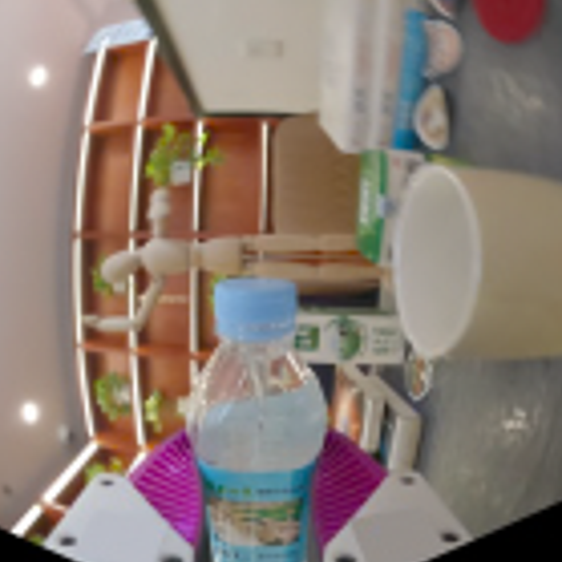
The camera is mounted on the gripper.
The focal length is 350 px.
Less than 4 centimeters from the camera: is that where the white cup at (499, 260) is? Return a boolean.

False

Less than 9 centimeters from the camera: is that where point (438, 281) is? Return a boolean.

False

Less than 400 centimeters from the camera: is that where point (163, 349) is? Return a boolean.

True

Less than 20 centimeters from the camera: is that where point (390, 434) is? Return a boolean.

False

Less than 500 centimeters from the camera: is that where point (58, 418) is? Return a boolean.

True

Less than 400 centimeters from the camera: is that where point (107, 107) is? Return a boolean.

True

